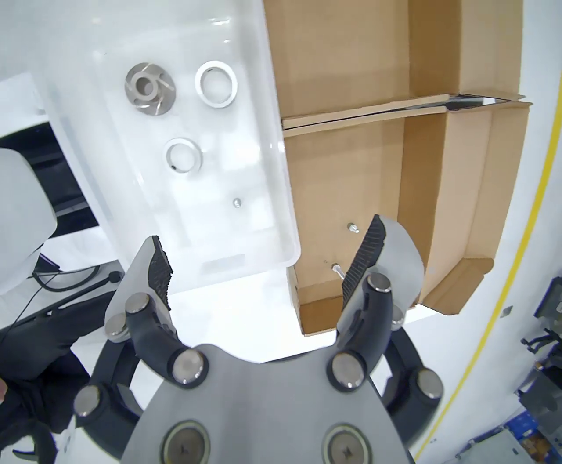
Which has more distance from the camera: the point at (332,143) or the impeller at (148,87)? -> point at (332,143)
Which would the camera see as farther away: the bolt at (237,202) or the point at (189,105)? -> bolt at (237,202)
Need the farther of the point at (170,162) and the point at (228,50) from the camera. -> point at (170,162)
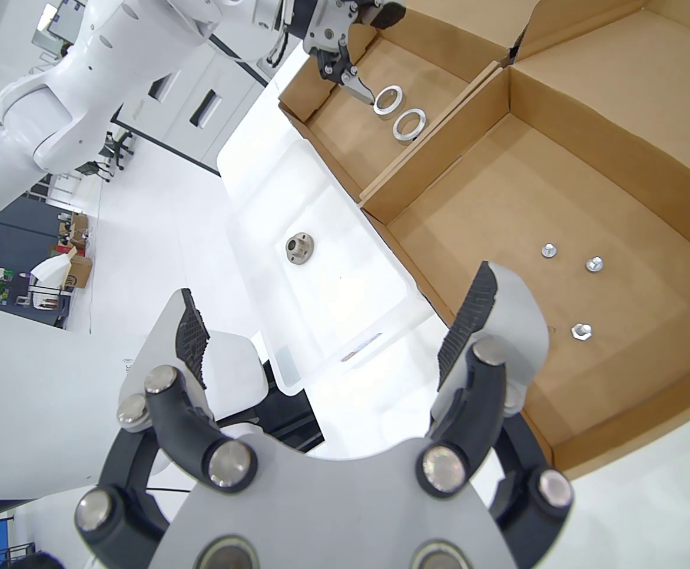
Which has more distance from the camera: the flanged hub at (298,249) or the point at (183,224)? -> point at (183,224)
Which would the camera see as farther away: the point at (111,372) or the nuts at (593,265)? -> point at (111,372)
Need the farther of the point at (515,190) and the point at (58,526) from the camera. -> point at (58,526)
